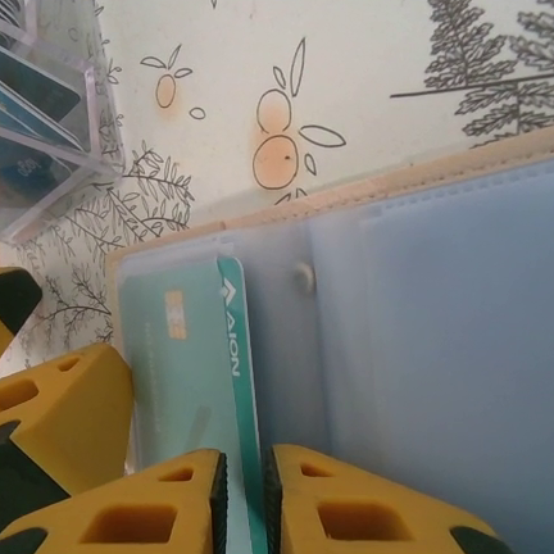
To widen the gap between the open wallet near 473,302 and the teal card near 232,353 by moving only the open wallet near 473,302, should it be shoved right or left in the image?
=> right
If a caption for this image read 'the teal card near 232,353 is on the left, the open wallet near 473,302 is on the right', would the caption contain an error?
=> no
